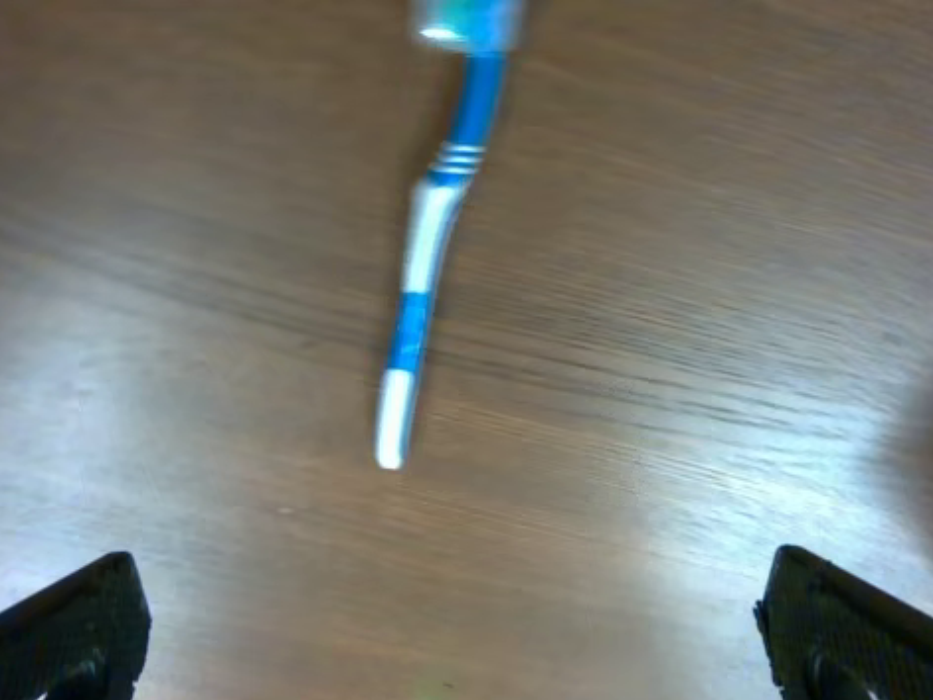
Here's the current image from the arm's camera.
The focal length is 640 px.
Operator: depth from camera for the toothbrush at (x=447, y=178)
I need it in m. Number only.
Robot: 0.199
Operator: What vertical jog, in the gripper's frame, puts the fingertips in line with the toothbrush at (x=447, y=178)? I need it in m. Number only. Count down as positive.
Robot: -0.034
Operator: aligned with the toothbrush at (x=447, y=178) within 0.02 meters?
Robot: no
